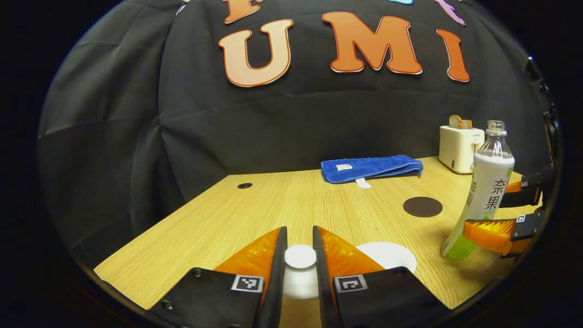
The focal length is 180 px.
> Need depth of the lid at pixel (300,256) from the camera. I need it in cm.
Roughly 10.4cm
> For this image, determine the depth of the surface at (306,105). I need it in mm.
Roughly 599mm
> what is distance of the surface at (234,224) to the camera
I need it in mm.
Roughly 365mm
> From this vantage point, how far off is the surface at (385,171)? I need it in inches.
Roughly 19.5in
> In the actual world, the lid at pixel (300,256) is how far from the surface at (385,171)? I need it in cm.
Roughly 48.9cm
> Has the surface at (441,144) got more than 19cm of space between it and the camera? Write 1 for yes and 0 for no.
1
